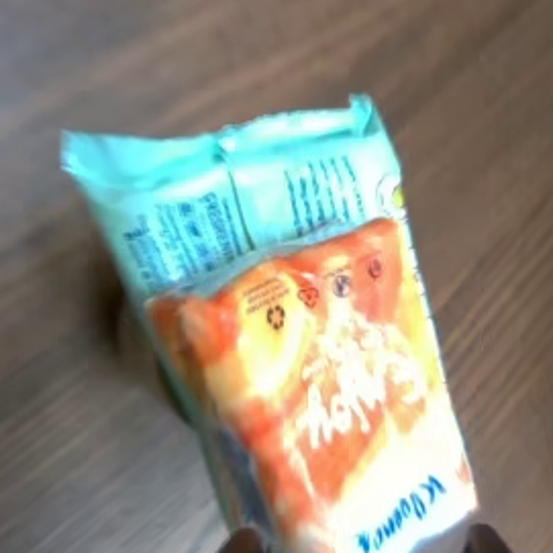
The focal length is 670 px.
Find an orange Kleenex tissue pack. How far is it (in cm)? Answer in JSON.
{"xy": [292, 329], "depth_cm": 13.1}
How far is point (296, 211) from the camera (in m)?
0.154
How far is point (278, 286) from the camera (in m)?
0.130
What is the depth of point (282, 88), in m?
0.264
